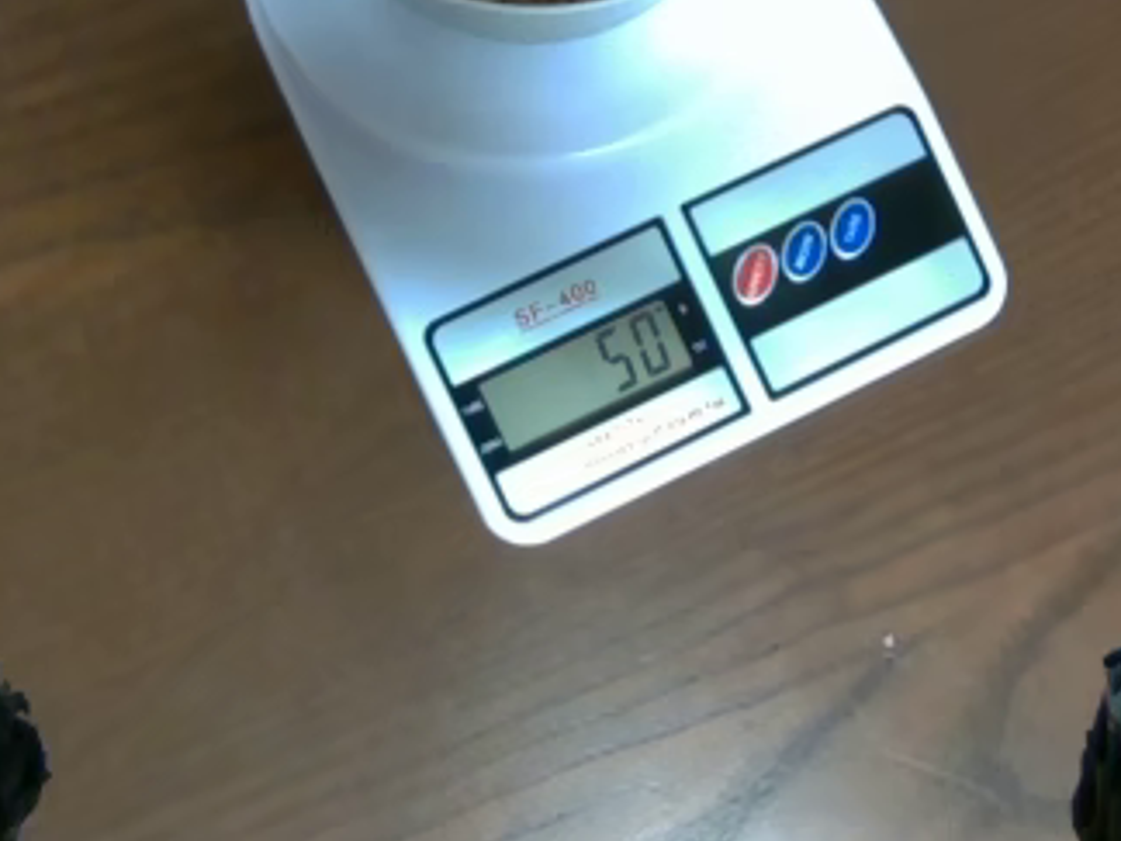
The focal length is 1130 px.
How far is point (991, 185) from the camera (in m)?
0.317
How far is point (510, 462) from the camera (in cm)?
28.2
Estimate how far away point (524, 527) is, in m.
0.281
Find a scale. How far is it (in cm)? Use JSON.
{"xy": [662, 216], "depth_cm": 28.8}
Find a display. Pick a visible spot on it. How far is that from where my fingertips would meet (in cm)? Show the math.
Where the fingertips would meet: pixel (554, 743), depth ≈ 9.5 cm
Display: pixel (621, 361), depth ≈ 28.6 cm
Forward = object depth − fingertip depth = 28.6 − 9.5 = 19.1 cm
Right of the fingertips ≈ 1.5 cm
Down from the fingertips ≈ -3.0 cm
Total distance = √(forward² + right² + down²) = √(19.1² + 1.5² + (-3.0)²) = 19.4 cm
